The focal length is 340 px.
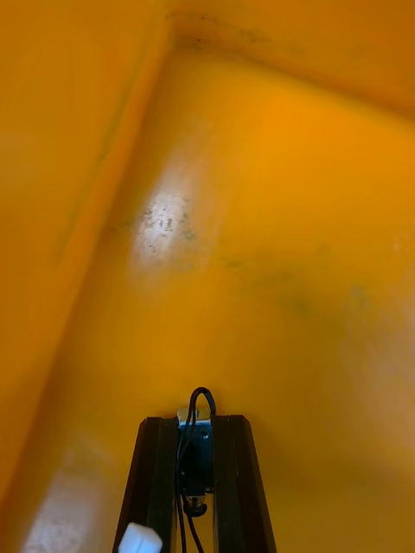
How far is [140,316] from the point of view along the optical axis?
0.106 m

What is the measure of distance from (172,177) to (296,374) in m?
0.073

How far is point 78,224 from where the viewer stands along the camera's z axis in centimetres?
9.6

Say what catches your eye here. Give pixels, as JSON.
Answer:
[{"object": "black cable", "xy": [191, 403]}]

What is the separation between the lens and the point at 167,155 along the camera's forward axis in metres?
0.108

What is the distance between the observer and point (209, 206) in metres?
0.107

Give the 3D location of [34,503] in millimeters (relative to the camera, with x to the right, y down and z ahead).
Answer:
(-51, 73, 104)

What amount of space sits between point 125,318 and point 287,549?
8.6cm

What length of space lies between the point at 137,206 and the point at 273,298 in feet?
0.170

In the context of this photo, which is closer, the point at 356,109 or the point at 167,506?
the point at 167,506

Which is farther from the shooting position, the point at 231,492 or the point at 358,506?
the point at 358,506

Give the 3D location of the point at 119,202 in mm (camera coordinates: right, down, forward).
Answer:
(-25, -21, 108)

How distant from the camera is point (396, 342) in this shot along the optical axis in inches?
4.10

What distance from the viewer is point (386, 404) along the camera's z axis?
0.103m

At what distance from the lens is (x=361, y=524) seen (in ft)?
0.335

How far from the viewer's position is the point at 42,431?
0.345ft

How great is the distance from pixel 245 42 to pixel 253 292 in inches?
3.07
